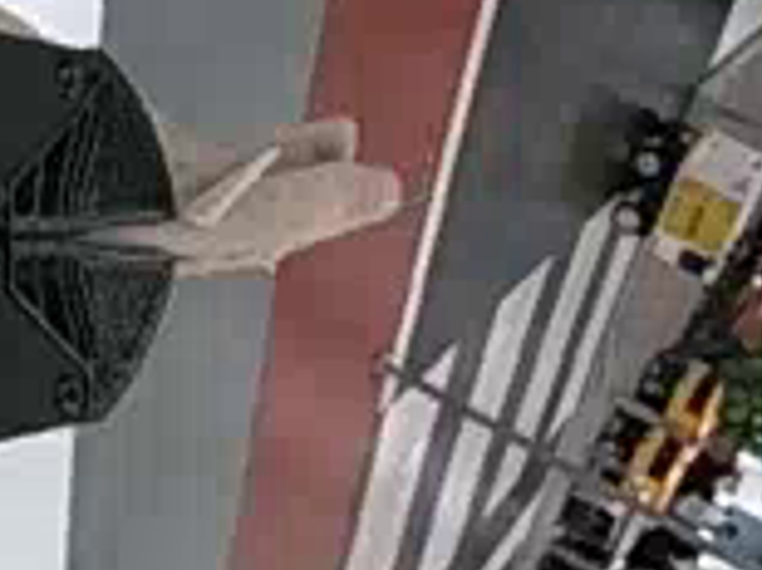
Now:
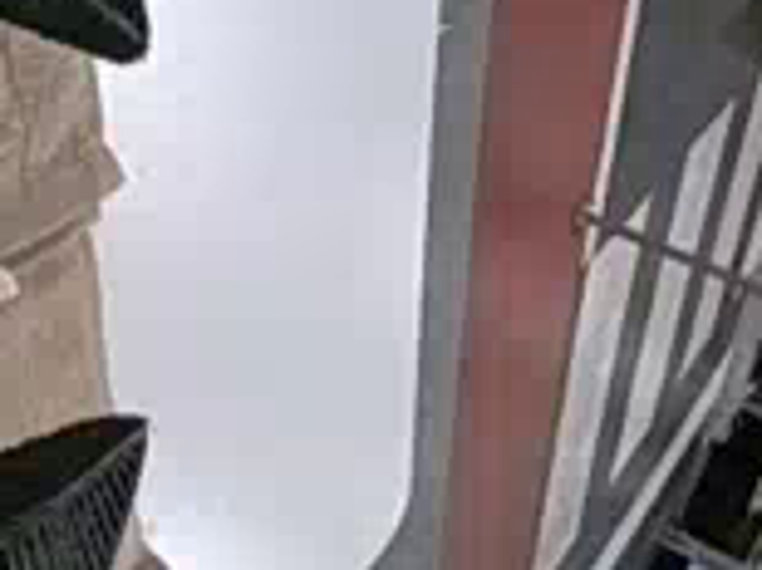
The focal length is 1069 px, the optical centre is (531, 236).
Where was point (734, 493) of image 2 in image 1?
out of view
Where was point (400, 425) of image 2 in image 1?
out of view
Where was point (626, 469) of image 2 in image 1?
out of view
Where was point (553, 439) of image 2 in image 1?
out of view
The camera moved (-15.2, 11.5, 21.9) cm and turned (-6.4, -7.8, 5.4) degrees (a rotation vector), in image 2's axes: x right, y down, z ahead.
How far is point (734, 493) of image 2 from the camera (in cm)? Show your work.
Match in image 1: out of view, so can't triangulate
Depth by eye ≈ 964.0 cm
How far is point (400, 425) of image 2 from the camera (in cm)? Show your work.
Match in image 1: out of view, so can't triangulate
Depth by eye ≈ 69.5 cm
